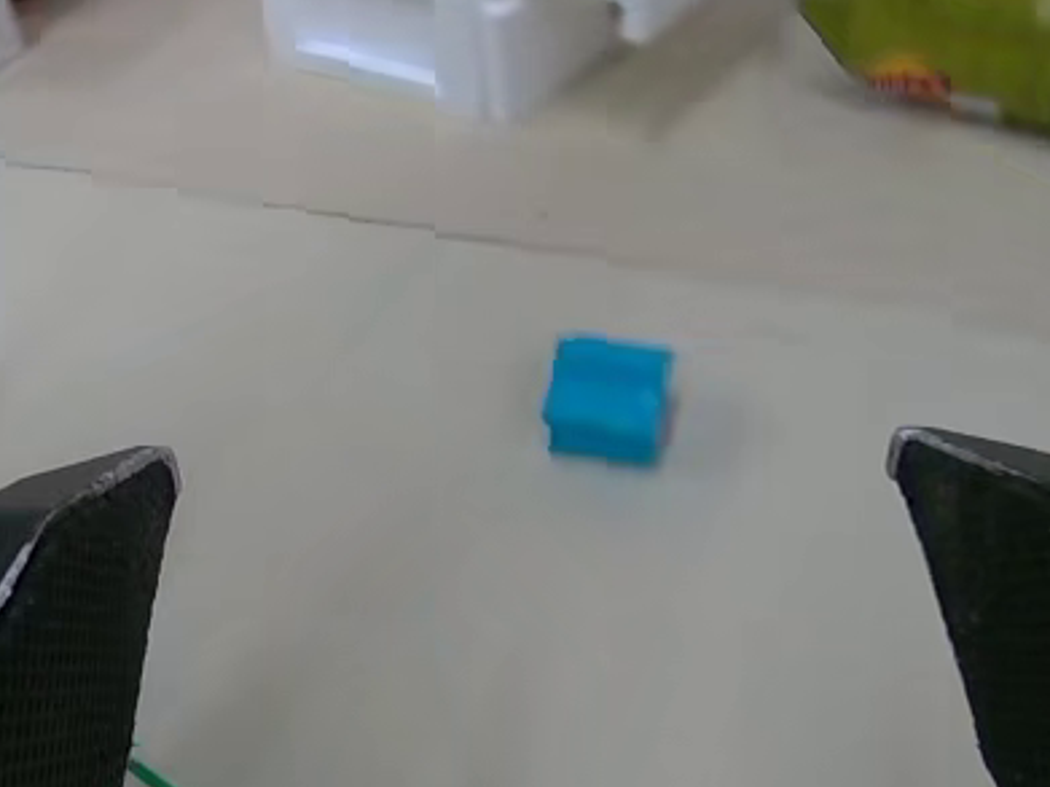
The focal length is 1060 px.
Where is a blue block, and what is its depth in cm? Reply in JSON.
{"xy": [610, 390], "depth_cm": 25.7}
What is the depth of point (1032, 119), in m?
0.345
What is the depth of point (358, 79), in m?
0.445
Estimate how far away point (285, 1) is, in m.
0.429
